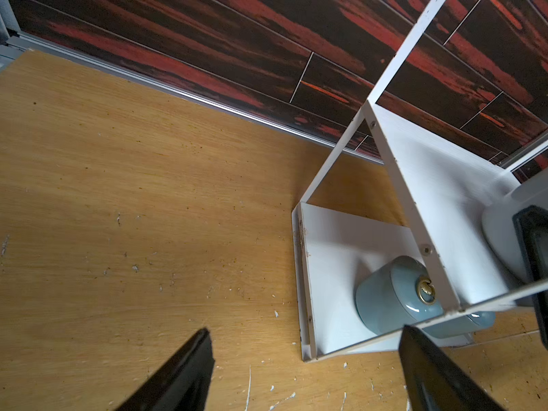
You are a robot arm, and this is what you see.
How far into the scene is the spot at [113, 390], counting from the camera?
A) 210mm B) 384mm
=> A
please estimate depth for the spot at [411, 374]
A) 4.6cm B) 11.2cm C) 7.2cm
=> C
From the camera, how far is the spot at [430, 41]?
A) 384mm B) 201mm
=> A
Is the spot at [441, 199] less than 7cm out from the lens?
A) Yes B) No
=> B
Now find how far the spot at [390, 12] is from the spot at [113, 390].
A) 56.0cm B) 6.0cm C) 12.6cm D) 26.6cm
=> A
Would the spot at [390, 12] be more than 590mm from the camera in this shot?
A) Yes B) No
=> B
